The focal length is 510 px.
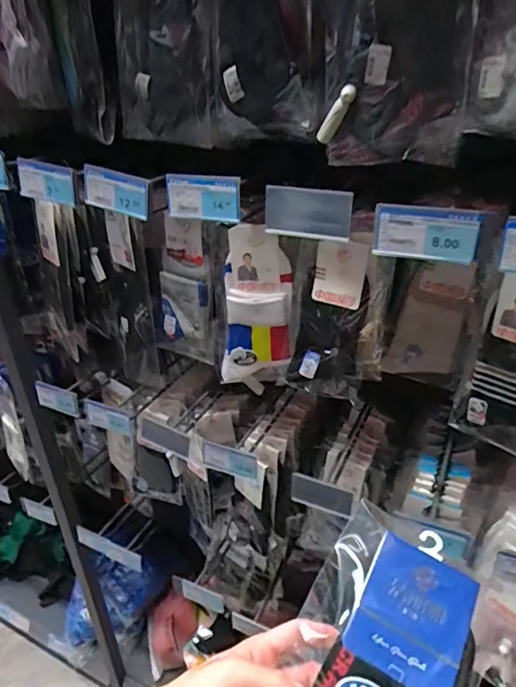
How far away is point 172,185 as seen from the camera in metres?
0.51

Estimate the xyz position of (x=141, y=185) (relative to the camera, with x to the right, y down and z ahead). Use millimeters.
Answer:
(-122, -165, 528)

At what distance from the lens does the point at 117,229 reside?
75.1 centimetres

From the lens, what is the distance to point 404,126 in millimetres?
452

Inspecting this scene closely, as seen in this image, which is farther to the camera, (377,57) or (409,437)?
(409,437)

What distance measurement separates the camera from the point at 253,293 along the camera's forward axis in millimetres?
664

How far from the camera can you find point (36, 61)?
26.54 inches

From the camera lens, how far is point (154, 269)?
29.89 inches

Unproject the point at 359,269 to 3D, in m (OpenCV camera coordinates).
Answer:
(0.117, -0.086, 0.586)

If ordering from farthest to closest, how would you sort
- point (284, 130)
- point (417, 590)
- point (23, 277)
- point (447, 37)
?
1. point (23, 277)
2. point (284, 130)
3. point (447, 37)
4. point (417, 590)

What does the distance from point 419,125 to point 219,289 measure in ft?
1.10

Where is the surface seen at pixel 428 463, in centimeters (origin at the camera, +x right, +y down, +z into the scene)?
(25.6, 18.1, 76.1)

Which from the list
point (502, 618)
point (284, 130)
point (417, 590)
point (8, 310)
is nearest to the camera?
point (417, 590)

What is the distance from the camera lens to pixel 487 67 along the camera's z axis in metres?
0.42

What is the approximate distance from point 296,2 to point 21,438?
905 millimetres

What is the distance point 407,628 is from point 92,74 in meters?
0.67

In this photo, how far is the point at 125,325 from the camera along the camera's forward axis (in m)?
0.81

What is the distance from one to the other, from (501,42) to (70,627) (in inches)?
60.33

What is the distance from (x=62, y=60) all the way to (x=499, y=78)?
50.6cm

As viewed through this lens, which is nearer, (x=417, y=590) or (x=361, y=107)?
(x=417, y=590)

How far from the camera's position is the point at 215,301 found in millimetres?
712

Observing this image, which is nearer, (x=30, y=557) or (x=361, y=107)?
(x=361, y=107)

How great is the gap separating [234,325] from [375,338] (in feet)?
0.62
